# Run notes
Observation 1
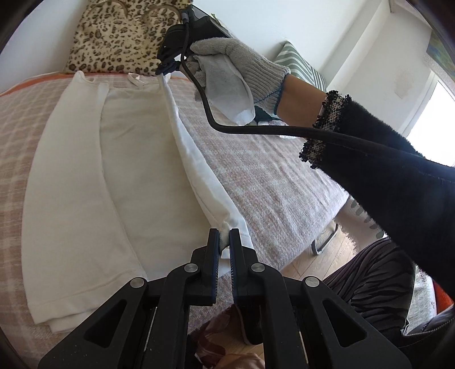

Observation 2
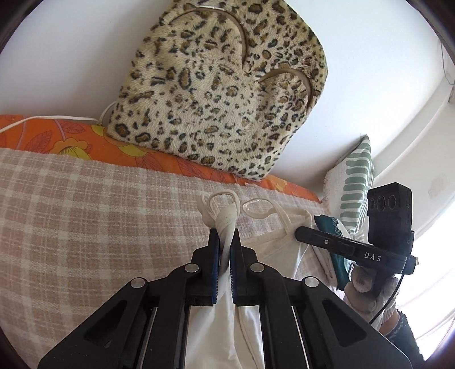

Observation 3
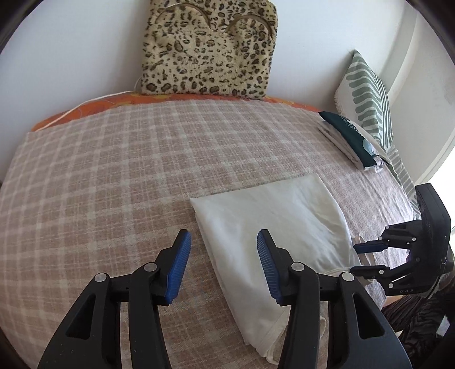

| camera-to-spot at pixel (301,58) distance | 493 mm |
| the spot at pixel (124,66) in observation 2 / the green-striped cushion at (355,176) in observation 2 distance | 936 mm |
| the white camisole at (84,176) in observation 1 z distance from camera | 134 mm |
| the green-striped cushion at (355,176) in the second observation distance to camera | 669 mm |
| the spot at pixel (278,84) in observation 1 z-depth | 161 mm |
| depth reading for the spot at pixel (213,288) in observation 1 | 68 mm |
